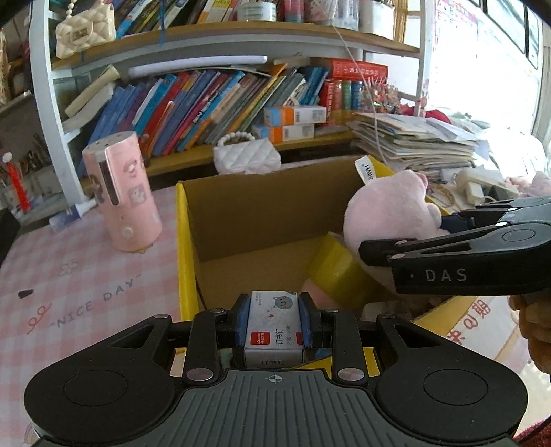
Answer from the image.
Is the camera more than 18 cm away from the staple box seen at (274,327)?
No.

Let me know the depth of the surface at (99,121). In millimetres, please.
424 mm from the camera.

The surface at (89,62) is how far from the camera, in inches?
Somewhere near 13.3 in.

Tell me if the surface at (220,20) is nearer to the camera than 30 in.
Yes.

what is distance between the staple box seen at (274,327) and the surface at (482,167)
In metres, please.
They're about 0.661 m apart.

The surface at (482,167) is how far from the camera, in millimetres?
Around 473 mm.

